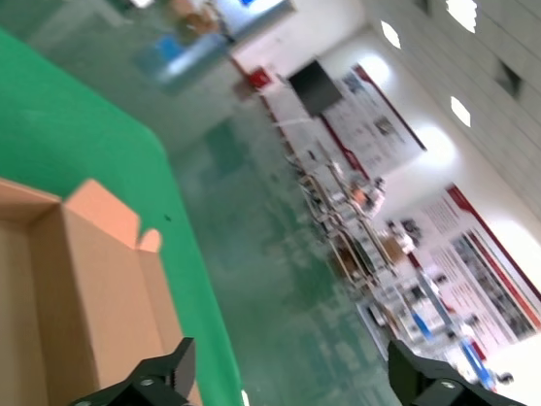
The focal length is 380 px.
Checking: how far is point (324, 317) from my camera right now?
3.55 m
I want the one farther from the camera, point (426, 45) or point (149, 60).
point (426, 45)
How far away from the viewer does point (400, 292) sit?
4.48 m
